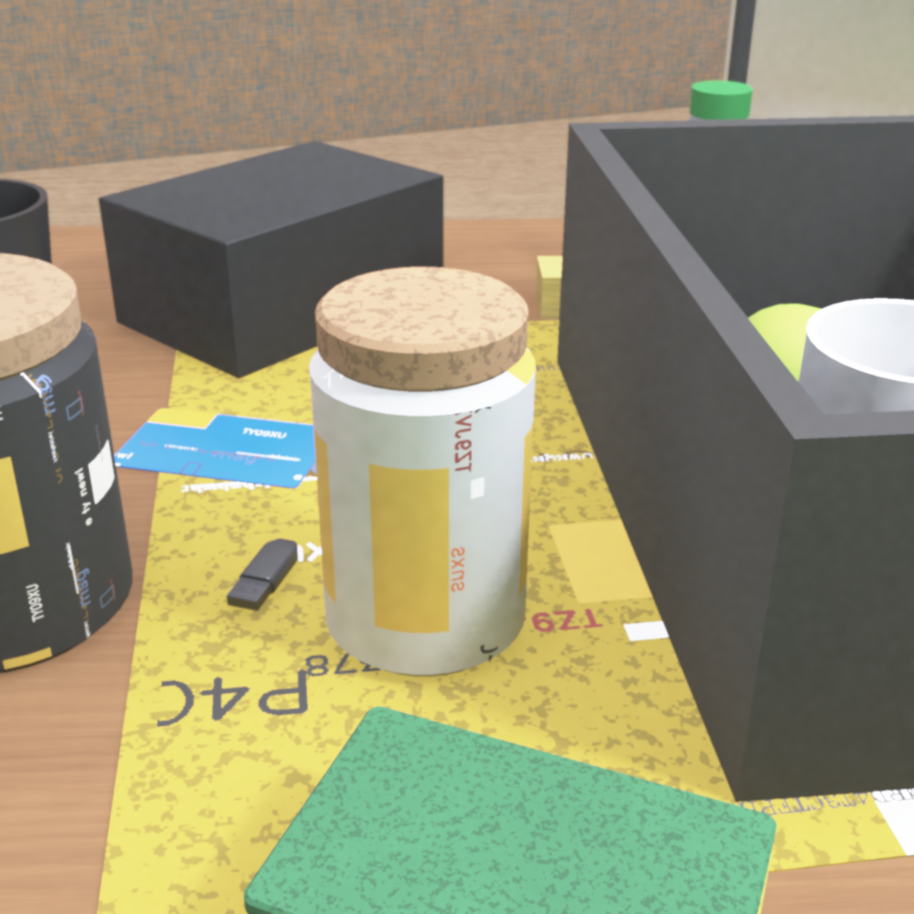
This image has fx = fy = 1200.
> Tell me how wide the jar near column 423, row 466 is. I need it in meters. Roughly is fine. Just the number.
0.07
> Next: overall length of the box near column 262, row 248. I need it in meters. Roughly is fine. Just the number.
0.18
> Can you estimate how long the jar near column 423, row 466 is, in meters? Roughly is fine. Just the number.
0.13
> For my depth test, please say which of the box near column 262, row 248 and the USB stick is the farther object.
box
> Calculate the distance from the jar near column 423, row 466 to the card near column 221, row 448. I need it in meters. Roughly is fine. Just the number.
0.20
